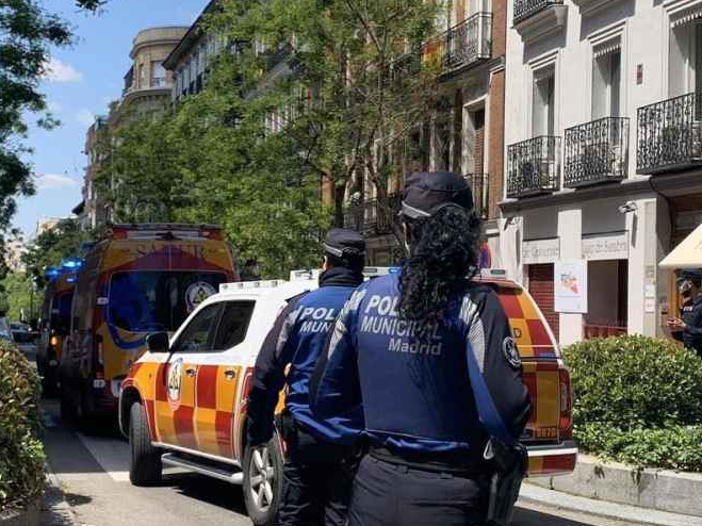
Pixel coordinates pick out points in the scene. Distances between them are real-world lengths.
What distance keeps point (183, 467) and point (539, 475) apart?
3.61m

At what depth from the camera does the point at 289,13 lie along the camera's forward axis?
29.8m

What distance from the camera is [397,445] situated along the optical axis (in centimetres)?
383

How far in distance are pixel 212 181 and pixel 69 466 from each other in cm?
2141

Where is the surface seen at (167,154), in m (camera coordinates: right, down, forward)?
(-6.08, -3.58, 47.54)

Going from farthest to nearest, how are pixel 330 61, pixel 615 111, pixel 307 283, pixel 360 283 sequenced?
1. pixel 330 61
2. pixel 615 111
3. pixel 307 283
4. pixel 360 283

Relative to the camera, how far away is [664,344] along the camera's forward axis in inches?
507

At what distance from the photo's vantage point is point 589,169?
25440 millimetres

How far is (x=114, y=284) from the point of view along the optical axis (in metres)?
18.9

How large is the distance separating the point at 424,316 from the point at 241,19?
29026 mm

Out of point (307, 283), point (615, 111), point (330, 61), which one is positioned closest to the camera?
point (307, 283)

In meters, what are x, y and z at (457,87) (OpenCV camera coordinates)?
(2.43, -4.00, 32.76)

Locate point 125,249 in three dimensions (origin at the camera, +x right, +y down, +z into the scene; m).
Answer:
(-3.03, -0.18, 19.18)

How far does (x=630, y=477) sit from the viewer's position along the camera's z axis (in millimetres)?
11418

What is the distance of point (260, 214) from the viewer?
32185 millimetres

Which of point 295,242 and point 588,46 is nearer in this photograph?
point 588,46

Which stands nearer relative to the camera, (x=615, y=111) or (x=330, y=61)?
(x=615, y=111)

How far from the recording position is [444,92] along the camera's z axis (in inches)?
1291

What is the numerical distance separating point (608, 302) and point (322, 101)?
8274mm

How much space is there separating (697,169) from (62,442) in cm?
1035

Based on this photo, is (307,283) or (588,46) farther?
(588,46)

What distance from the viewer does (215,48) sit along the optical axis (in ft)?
209

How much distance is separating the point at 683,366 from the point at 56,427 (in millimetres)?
10451
